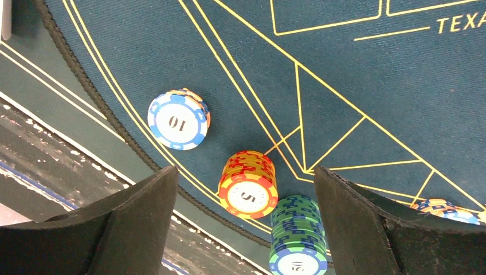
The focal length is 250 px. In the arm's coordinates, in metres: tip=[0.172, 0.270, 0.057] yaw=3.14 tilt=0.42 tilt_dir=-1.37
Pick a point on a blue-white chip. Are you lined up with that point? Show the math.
Blue-white chip: at (176, 117)
Going straight down, the gripper lands at: (247, 167)
Offset right in the image ≈ -0.047 m
Offset up in the image ≈ 0.033 m
Image right, in the arm's axes = (cos(yaw), sin(yaw)) = (cos(3.14), sin(3.14)) = (-1.000, 0.002)
Image up, in the arm's axes = (-sin(yaw), cos(yaw)) = (-0.002, -1.000)
Move = offset right · image right + offset up · image up = -0.047 · (-1.000, 0.002) + 0.033 · (-0.002, -1.000) = (0.047, -0.033) m
Target = tip + move = (0.172, 0.270) + (0.047, -0.033) = (0.219, 0.237) m
Length of the move = √(0.047² + (-0.033)²) = 0.057 m
Lined up (within 0.02 m)? 0.057 ≥ 0.02, so no
